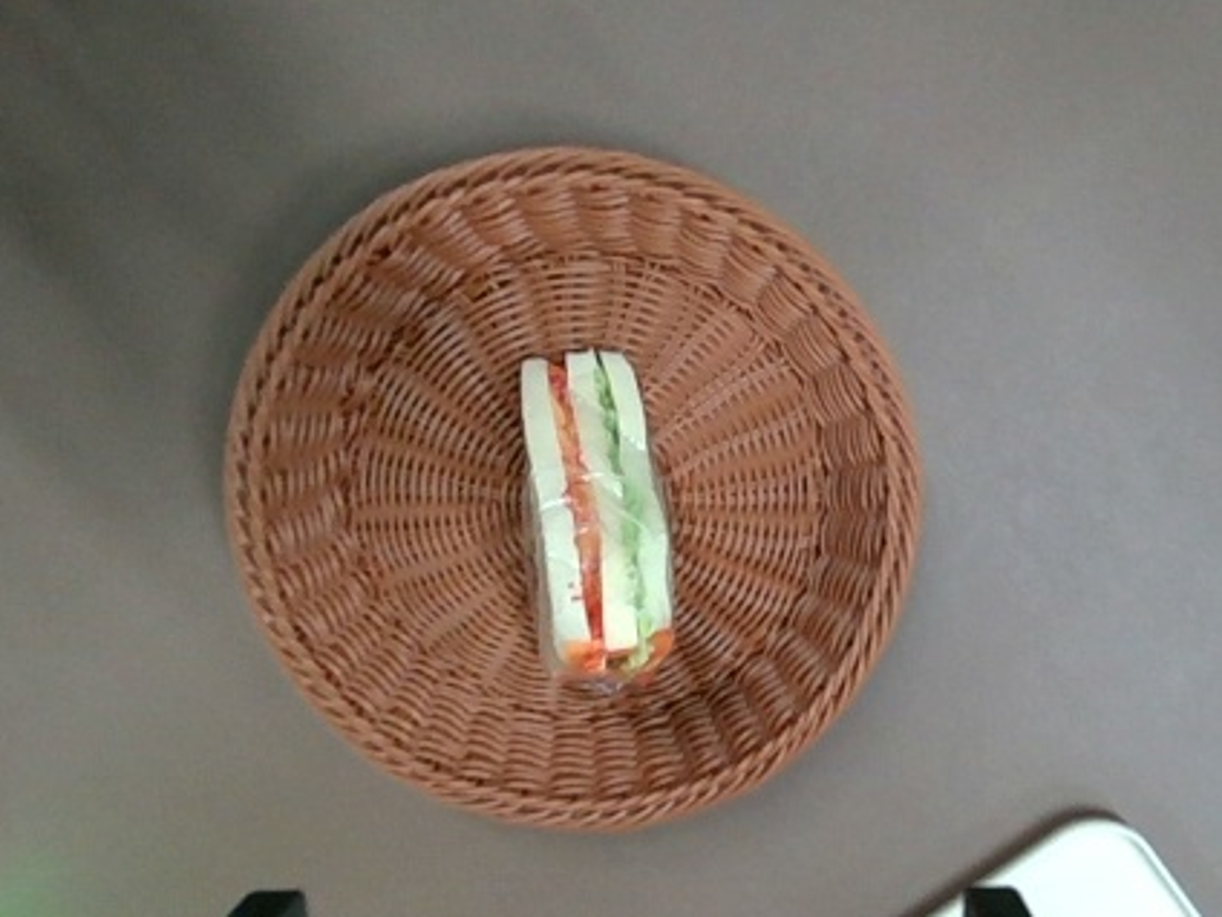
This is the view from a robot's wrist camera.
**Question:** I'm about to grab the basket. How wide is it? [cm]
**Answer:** 28.9 centimeters.

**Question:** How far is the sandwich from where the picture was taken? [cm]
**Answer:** 42.4 centimeters.

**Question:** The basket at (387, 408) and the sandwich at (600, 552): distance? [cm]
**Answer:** 14.8 centimeters.

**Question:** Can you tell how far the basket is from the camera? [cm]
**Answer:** 50.3 centimeters.

